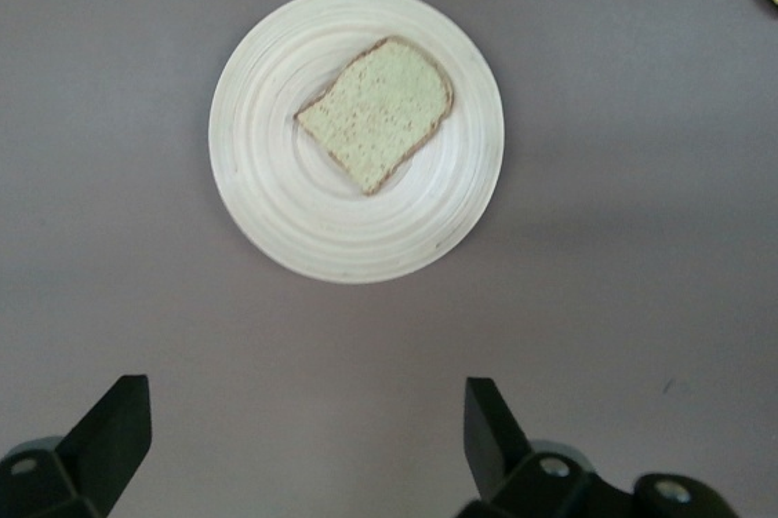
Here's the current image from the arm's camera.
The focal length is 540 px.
<question>Give the sideways, vertical and forward/back distances from the fingertips to the slice at (386,104).</question>
<answer>Right by 0.056 meters, up by 0.133 meters, forward by 0.394 meters.</answer>
<question>How much space is there between your fingertips and the plate at (288,197)?</question>
<answer>0.429 meters.</answer>
